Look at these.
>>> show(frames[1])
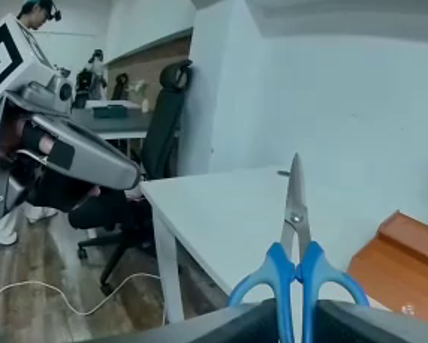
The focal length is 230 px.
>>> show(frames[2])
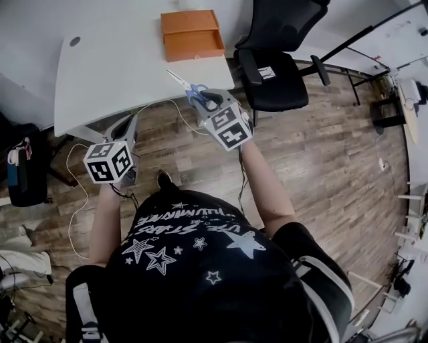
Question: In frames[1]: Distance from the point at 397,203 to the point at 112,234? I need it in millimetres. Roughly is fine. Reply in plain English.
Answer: Measured in 3D, the distance from the point at 112,234 to the point at 397,203 is 1424 mm.

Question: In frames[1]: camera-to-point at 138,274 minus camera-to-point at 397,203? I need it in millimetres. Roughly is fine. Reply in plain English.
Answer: The range offset of the point at 138,274 beyond the point at 397,203 is 672 mm.

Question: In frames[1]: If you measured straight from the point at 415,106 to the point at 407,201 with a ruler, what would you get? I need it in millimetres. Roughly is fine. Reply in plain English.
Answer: From the point at 415,106 to the point at 407,201 it is 295 mm.

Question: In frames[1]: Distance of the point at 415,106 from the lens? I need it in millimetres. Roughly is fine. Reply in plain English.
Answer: The distance from the camera to the point at 415,106 is 465 mm.

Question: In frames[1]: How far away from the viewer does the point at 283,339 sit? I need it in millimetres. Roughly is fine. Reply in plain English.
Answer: The estimated depth of the point at 283,339 from the camera is 94 mm.

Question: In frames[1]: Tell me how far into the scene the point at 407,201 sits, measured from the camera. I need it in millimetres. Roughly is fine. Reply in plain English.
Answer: Relative to the camera, the point at 407,201 sits at a depth of 507 mm.

